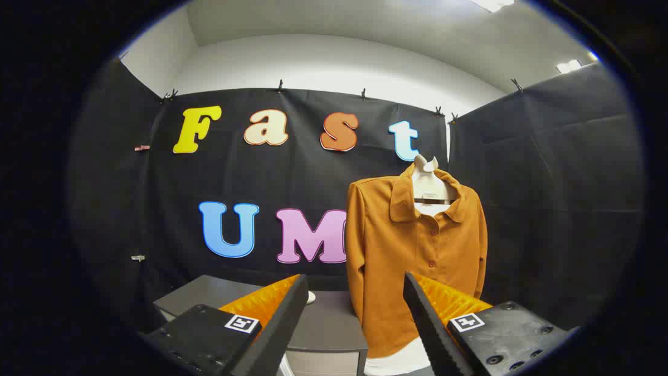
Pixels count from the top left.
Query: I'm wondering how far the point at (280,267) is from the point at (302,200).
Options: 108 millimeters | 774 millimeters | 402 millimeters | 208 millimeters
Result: 402 millimeters
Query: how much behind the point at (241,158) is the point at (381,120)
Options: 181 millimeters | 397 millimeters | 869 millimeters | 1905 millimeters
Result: 181 millimeters
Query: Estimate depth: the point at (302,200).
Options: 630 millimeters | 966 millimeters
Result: 966 millimeters
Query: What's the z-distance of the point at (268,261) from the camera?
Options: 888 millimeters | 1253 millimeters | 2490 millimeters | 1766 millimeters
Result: 888 millimeters
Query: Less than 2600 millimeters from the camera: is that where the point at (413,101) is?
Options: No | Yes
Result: Yes
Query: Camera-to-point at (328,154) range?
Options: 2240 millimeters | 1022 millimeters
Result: 1022 millimeters
